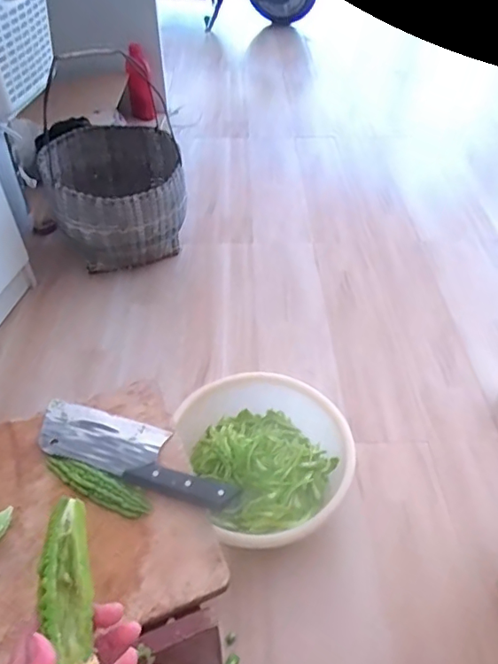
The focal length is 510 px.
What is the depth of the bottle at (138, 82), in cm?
170.0
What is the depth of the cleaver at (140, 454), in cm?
63.0
